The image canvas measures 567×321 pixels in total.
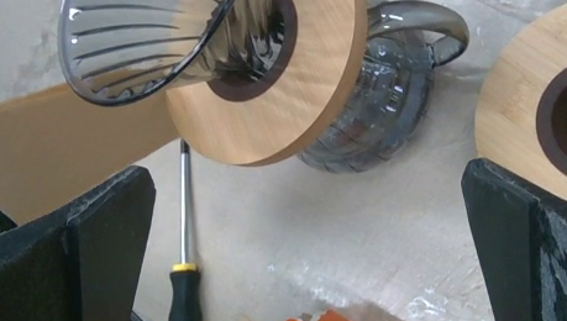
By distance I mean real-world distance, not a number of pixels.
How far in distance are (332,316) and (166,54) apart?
0.172m

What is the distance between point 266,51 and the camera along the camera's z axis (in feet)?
0.804

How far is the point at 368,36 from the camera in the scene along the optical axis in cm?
24.3

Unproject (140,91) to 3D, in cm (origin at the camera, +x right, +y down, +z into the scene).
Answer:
(-5.3, -2.6, 20.2)

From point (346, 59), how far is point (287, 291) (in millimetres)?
186

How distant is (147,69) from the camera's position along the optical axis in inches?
9.26

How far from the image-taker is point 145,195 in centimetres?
14.4

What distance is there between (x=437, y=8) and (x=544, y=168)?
89 mm

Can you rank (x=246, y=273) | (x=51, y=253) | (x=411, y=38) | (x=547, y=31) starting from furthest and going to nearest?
(x=246, y=273) → (x=411, y=38) → (x=547, y=31) → (x=51, y=253)

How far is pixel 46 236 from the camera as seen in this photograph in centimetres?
9.8

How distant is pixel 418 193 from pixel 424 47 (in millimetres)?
83

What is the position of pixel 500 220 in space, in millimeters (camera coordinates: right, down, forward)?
(49, 13, 121)

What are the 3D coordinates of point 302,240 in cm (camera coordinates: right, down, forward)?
(1.2, 5.1, 35.2)

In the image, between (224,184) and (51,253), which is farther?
(224,184)

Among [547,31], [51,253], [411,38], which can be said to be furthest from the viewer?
[411,38]

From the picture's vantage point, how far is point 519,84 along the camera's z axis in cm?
25.5

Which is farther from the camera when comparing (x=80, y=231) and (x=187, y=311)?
(x=187, y=311)

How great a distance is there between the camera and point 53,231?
0.330 feet

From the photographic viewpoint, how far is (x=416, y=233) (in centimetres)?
30.6

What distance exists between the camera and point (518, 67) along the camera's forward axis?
0.257 meters

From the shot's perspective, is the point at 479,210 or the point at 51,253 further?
the point at 479,210

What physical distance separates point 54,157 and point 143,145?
0.047m

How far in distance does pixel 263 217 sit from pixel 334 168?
7.8 cm
